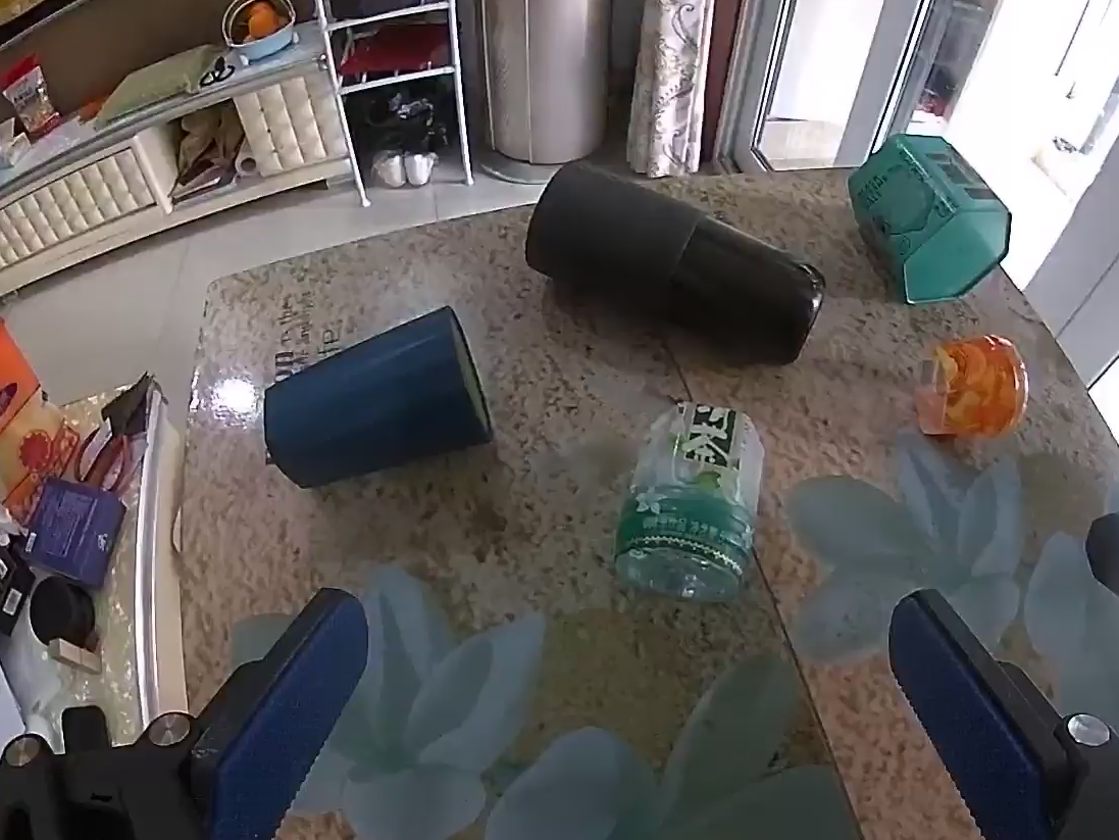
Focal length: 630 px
The arm must reach the black tumbler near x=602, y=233, starting from the dark blue cup; which direction across the image is that, left or right? Right
From the camera's view, is it untrue that the black tumbler is not to the right of the dark blue cup? Yes
Swinging the camera right or left: which one points it more away from the teal tin near x=925, y=209? Left
To get the teal tin near x=925, y=209 out of the picture by the longest sideways route, do I slide it left or right? Left
